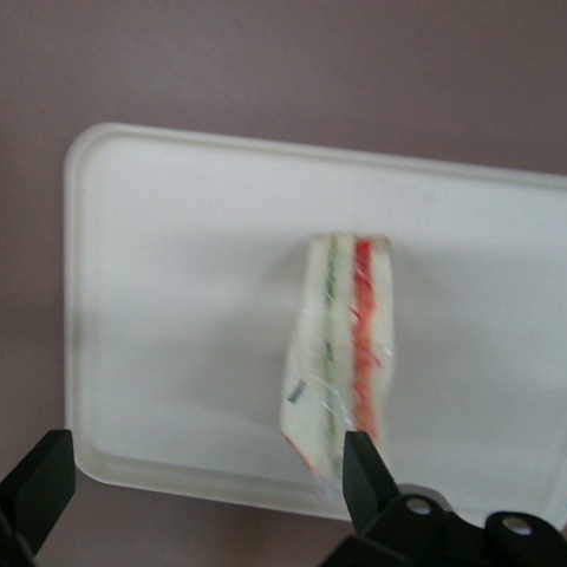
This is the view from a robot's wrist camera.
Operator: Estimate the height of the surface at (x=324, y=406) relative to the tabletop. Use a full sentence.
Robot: The surface at (x=324, y=406) is 6.8 centimeters above the tabletop.
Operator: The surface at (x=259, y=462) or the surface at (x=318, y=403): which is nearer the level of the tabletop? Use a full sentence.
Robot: The one that's lower is the surface at (x=259, y=462).
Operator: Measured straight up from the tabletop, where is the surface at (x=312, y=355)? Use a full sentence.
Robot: Relative to the tabletop, the height of the surface at (x=312, y=355) is 6.3 centimeters.
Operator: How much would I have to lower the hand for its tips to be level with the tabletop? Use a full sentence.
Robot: To bring its tips level with the tabletop, the hand must descend 16.1 centimeters.
